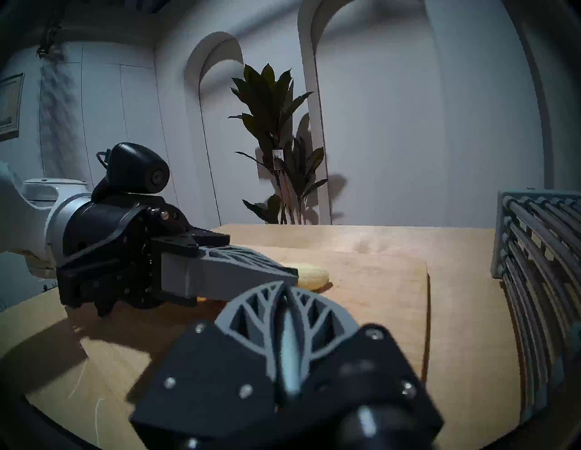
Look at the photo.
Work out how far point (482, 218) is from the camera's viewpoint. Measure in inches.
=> Around 40.5 inches
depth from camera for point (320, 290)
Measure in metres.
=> Around 0.201 metres
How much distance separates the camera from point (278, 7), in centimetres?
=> Around 129.3 centimetres
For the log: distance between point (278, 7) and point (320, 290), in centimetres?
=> Around 192.7 centimetres
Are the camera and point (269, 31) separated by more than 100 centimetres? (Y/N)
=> Y
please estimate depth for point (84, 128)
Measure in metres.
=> Around 1.610 metres
